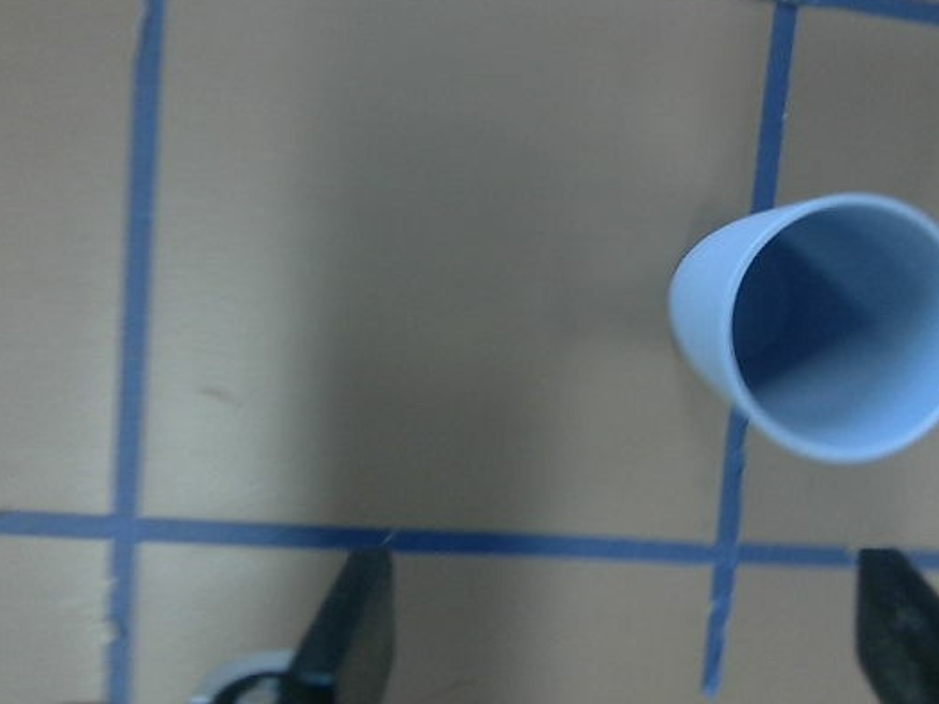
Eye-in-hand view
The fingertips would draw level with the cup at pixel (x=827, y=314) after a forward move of 17.1 cm.
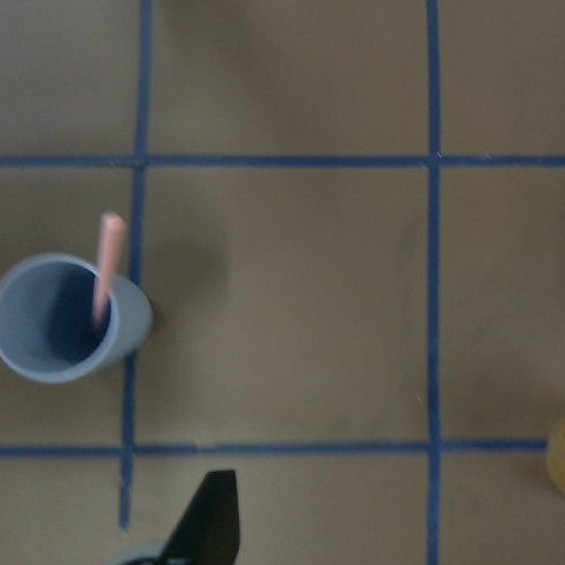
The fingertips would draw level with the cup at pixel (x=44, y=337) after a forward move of 23.4 cm.
